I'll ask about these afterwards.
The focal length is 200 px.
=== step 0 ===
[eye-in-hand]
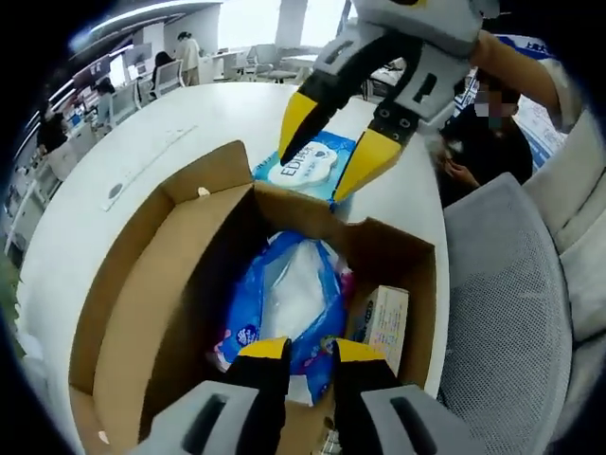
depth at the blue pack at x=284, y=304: 13.9 centimeters
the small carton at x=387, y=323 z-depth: 12.8 centimeters
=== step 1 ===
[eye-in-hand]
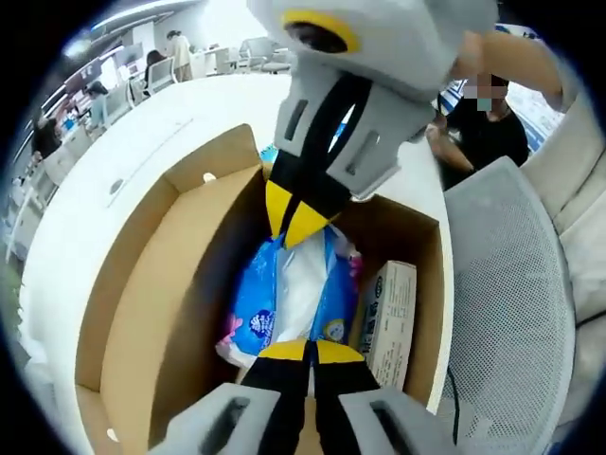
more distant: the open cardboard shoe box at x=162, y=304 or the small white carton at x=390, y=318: The small white carton
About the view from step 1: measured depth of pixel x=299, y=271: 14.6 centimeters
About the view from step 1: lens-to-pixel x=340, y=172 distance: 10.0 centimeters
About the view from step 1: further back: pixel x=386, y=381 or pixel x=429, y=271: Pixel x=429, y=271
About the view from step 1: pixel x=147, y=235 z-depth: 17.6 centimeters
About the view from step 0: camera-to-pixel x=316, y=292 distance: 14.3 centimeters
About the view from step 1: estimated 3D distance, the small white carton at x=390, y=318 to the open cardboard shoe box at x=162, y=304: 15.2 centimeters
